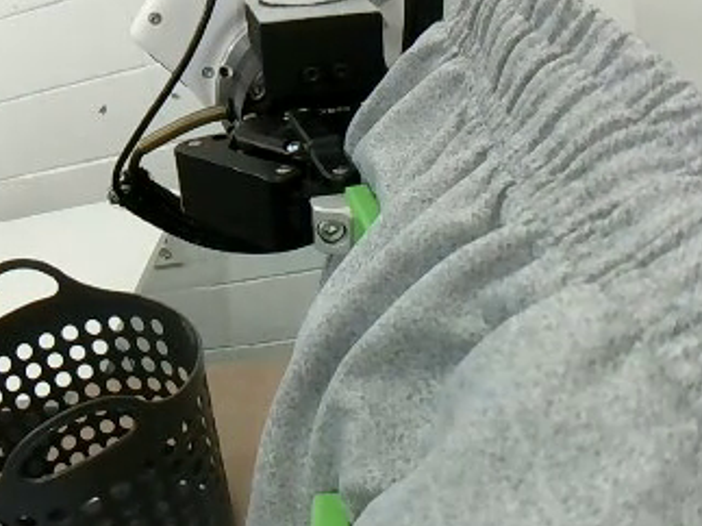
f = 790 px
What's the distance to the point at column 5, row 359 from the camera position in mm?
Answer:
Roughly 661 mm.
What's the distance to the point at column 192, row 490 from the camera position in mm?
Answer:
574 mm, roughly.
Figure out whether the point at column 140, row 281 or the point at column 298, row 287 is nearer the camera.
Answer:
Going with the point at column 140, row 281.
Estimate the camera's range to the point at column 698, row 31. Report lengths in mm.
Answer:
Approximately 1616 mm.
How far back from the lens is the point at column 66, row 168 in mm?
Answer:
1726 mm.
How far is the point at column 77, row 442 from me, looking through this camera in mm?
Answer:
That's 702 mm.
